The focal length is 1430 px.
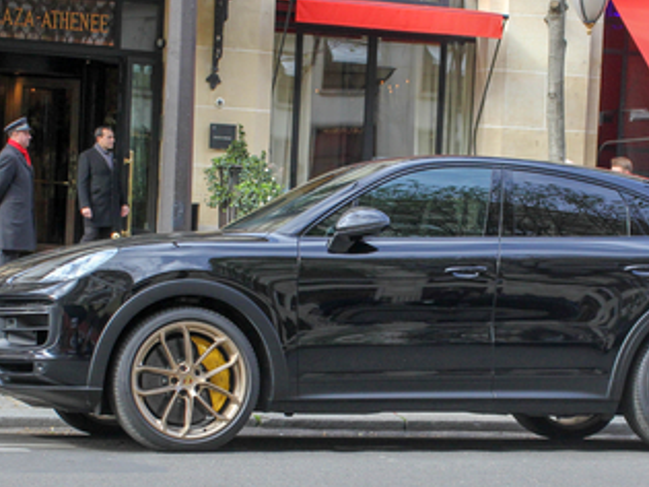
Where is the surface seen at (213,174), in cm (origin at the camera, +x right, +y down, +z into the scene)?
(-139, -86, 1804)

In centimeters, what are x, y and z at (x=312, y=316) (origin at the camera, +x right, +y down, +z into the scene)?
(-6, 38, 744)

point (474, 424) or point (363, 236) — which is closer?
point (363, 236)

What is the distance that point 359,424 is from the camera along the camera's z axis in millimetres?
8963

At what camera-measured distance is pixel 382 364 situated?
7534 mm

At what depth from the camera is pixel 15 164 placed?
46.1ft

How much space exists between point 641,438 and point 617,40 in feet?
44.5

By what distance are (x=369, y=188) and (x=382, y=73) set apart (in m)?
12.3

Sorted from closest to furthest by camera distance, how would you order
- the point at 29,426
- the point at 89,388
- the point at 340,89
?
1. the point at 89,388
2. the point at 29,426
3. the point at 340,89

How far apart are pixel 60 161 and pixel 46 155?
0.70ft

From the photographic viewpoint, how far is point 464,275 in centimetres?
767

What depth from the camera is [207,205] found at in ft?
59.7

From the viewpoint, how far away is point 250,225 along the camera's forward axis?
7.96 m

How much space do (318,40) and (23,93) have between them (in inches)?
159

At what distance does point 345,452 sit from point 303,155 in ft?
39.6

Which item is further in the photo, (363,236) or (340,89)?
(340,89)

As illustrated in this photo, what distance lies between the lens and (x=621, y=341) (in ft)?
26.0

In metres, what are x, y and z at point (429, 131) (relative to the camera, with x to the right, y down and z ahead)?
(1.49, -1.59, 20.31)

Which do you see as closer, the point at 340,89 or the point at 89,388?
the point at 89,388

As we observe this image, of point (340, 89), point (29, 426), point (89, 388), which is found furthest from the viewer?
point (340, 89)

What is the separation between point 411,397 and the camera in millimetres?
7555

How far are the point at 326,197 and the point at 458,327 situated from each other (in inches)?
39.5

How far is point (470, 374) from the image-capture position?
766 cm
